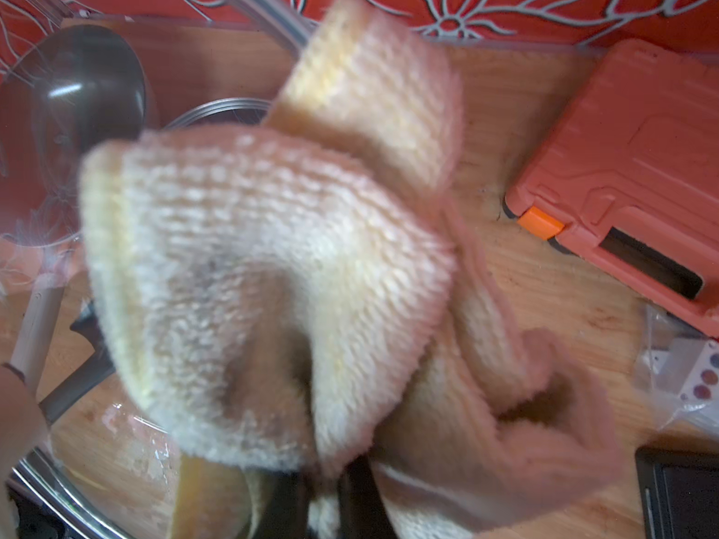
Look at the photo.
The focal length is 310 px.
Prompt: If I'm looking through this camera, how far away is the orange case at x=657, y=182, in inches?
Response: 12.3 in

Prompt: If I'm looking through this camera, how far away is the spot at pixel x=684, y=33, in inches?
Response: 14.7 in

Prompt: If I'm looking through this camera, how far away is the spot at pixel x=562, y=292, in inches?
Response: 14.3 in

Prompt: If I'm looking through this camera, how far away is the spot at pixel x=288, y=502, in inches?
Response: 2.5 in

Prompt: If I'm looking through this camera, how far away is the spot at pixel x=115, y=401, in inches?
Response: 16.2 in

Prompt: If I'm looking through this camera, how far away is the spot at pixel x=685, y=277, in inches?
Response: 12.8 in

